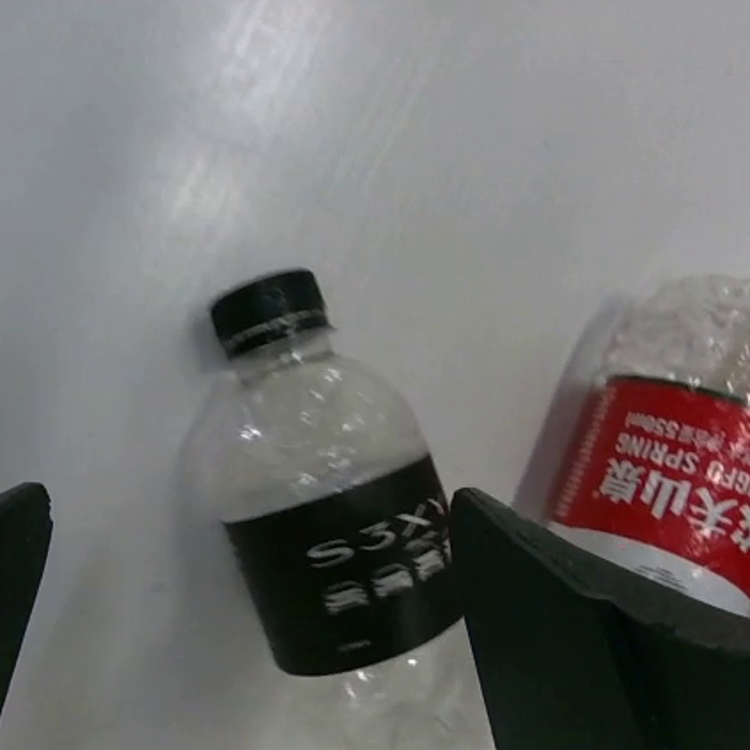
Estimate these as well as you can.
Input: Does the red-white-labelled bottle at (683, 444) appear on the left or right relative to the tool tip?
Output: It's right for the red-white-labelled bottle at (683, 444).
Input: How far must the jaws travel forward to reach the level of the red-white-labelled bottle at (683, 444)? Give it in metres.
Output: That'd be 0.042 metres.
